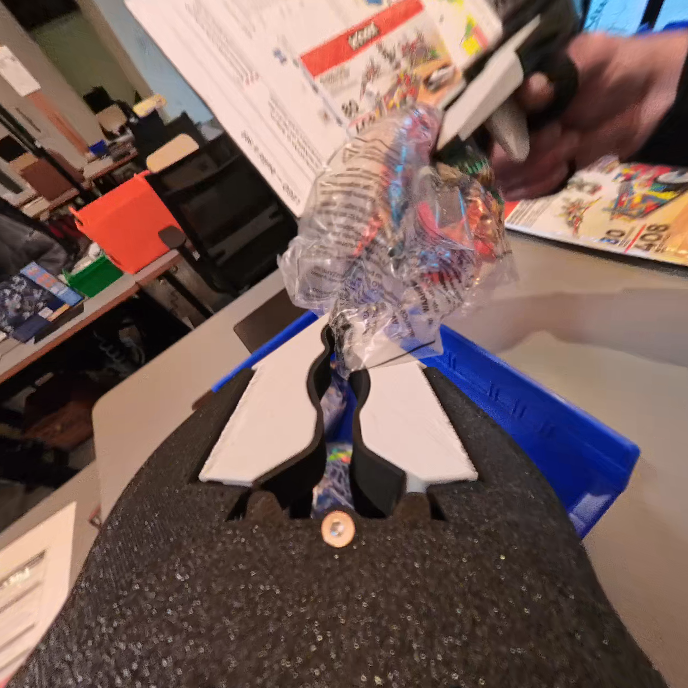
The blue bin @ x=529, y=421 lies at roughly 9.4 inches from the camera.
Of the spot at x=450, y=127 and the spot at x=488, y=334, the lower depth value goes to the spot at x=450, y=127.
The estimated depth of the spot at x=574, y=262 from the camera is 15.4 inches.
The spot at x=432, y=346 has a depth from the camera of 4.3 inches.
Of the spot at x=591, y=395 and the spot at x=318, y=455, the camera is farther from the spot at x=591, y=395.
